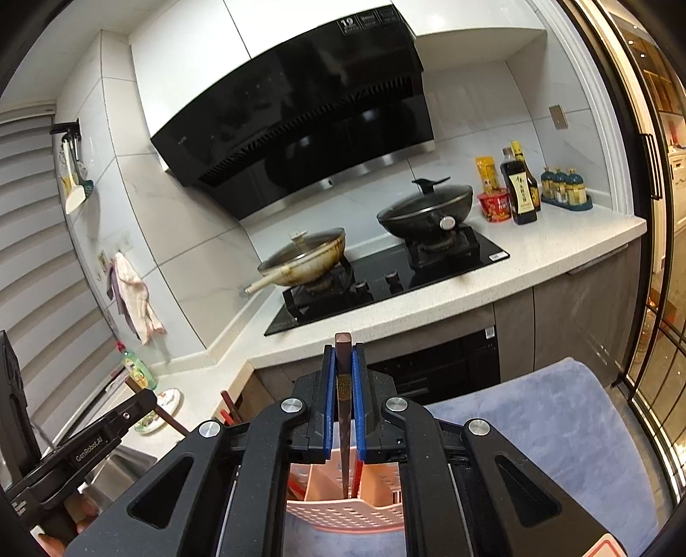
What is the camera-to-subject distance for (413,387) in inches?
27.63

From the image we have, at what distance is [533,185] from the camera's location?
0.744m

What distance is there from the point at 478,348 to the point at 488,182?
699mm

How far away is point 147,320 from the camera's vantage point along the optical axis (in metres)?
0.688

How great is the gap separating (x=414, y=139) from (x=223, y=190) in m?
0.769

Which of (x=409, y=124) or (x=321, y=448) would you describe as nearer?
(x=321, y=448)

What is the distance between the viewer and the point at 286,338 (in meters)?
0.729

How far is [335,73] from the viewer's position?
56.8cm

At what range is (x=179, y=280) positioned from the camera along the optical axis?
0.712m

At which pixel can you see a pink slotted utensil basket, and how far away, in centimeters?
[343, 512], 20.1 centimeters

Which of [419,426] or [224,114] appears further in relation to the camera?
[224,114]

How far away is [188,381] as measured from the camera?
28.16 inches

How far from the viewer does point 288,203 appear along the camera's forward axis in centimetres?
105.0

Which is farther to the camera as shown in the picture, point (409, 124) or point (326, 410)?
point (409, 124)

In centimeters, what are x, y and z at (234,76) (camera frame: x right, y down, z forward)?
(-32.0, -61.6, 54.1)

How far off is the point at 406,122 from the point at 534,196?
0.545m

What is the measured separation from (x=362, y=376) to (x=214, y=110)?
0.875 meters

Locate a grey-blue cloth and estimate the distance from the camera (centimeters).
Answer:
(536,420), 27.4 centimeters

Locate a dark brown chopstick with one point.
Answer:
[344,411]

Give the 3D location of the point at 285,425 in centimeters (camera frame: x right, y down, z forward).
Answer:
(-1.7, 4.0, 6.9)
